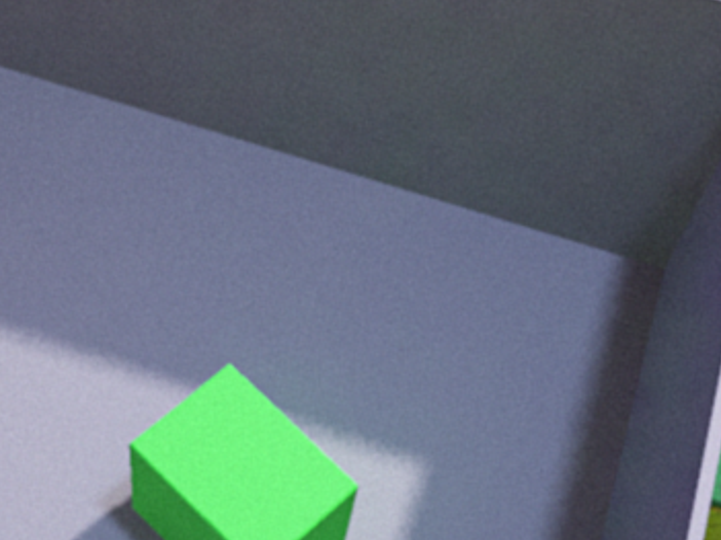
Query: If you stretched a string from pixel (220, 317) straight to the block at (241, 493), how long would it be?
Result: My estimate is 5.0 in.
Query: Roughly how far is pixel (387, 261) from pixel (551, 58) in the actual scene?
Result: About 5.0 in apart.
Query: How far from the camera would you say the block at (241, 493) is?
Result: It's roughly 21.5 in from the lens.
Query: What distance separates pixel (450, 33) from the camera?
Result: It's roughly 24.1 in from the lens.
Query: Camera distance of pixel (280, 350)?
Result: It's roughly 25.6 in from the lens.
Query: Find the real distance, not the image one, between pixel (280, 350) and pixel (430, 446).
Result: roughly 3.1 in
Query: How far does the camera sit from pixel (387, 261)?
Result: Around 26.8 in.
